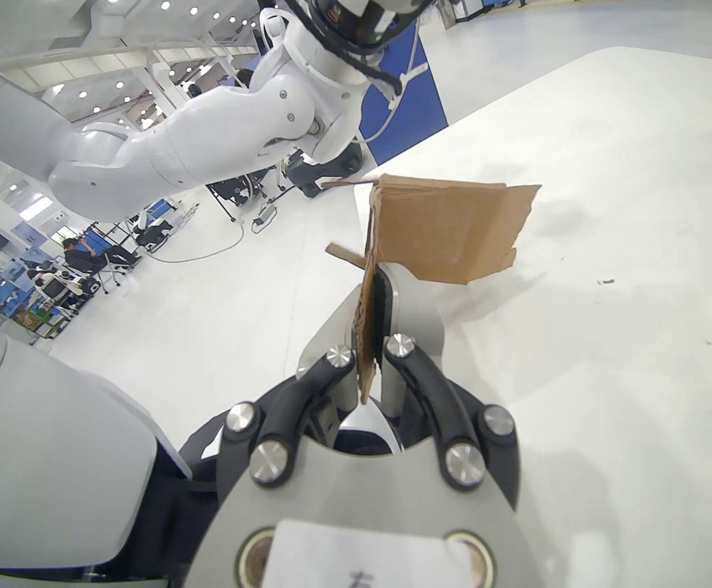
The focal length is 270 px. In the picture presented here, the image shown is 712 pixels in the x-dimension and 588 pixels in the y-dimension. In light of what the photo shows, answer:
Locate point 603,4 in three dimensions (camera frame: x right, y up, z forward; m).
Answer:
(2.571, 2.945, 2.492)

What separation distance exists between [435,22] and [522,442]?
7.014 metres

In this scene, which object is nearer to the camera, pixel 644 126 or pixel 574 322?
pixel 574 322

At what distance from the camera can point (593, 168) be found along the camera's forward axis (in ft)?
1.011

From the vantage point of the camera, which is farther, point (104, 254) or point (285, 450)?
point (104, 254)

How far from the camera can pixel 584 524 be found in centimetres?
14.0

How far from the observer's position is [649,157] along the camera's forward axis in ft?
0.917

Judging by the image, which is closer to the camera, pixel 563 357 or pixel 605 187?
pixel 563 357

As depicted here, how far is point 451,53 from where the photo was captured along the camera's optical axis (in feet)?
11.978

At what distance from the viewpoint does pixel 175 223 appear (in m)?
3.989

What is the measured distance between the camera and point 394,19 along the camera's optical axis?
181 mm

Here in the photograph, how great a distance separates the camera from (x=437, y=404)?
0.068 m

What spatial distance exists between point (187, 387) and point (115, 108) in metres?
6.296

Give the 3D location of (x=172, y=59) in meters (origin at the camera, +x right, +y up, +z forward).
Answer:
(-3.742, 4.313, 4.851)

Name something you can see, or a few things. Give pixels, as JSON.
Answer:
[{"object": "carton", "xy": [449, 229]}]

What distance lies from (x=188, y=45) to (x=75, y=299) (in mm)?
5285

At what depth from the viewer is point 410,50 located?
114.1cm

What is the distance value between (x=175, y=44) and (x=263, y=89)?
742.9 cm
